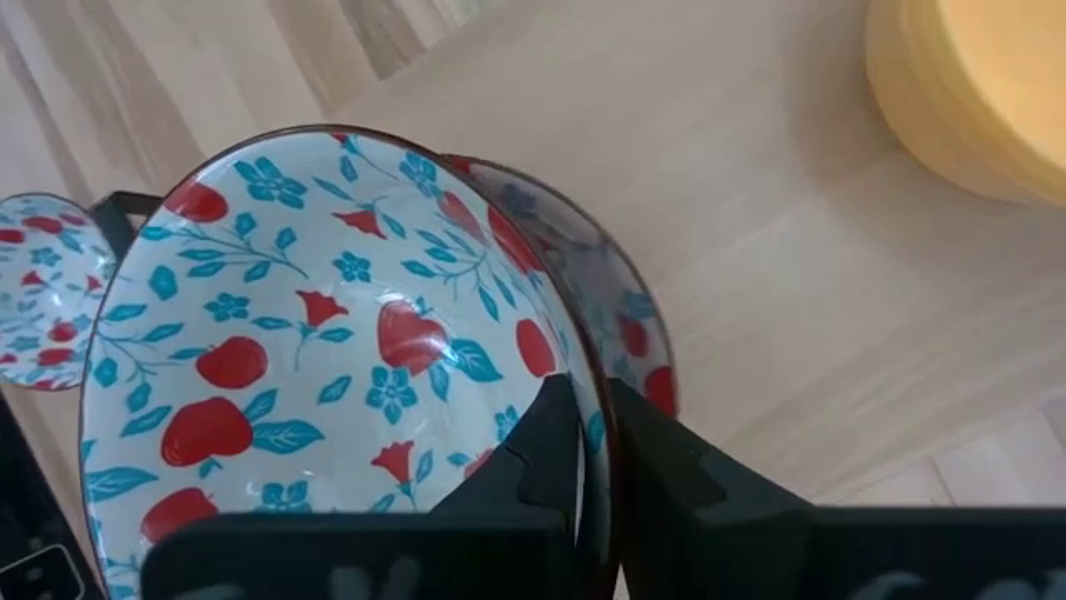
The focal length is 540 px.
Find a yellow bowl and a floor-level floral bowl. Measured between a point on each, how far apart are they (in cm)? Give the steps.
Yellow bowl: at (963, 55), depth ≈ 10.9 cm
Floor-level floral bowl: at (57, 259), depth ≈ 35.9 cm
Gap across the image ≈ 41.0 cm
Depth gap = 35.9 - 10.9 = 25.0 cm
Distance = sqrt(gap across the image^2 + depth gap^2) = sqrt(41.0^2 + 25.0^2) = 48.0 cm
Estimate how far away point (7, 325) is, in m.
0.345
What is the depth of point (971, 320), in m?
0.165
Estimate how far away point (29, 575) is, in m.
0.362
